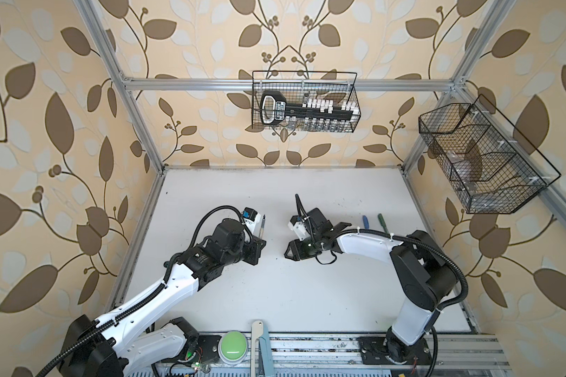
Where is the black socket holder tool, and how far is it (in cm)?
(274, 110), 85.3 cm
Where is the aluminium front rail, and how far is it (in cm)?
(301, 351), 75.8 cm
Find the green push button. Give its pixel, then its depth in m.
(233, 345), 0.739 m
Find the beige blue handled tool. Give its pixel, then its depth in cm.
(257, 326), 76.1 cm
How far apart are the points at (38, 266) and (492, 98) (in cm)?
132.8
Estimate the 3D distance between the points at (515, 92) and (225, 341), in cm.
107.1
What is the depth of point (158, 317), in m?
0.49
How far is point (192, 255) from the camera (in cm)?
56.9
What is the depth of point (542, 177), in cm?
61.8
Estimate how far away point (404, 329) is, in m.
0.62
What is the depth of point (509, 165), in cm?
69.4
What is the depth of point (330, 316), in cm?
81.8
